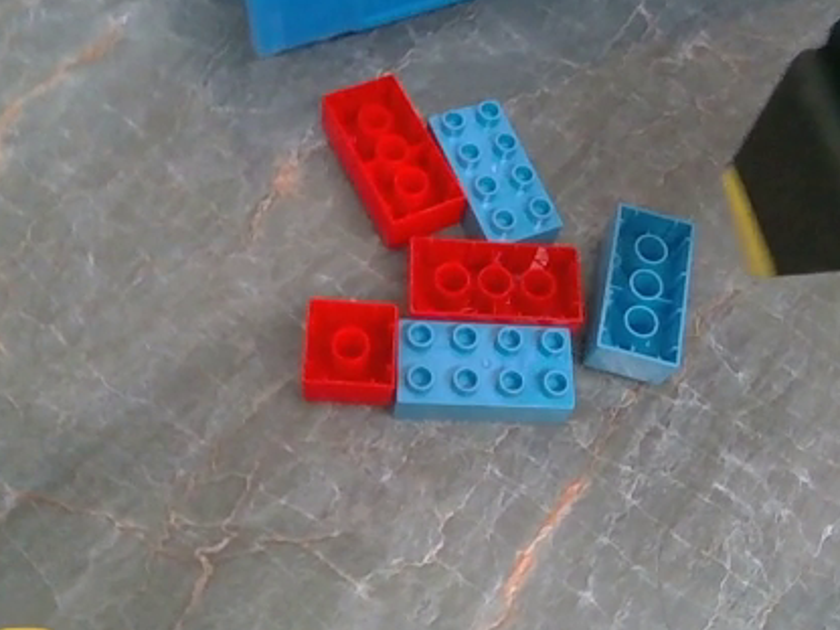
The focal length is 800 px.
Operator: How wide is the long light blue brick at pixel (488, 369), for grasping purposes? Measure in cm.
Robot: 3.4 cm
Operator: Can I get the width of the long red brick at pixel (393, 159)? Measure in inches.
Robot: 1.4 in
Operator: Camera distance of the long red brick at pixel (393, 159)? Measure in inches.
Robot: 12.5 in
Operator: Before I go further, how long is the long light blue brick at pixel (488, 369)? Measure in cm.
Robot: 6.2 cm
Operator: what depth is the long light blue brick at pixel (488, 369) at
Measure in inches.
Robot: 11.2 in
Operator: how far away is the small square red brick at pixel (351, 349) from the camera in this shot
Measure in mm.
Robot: 279 mm
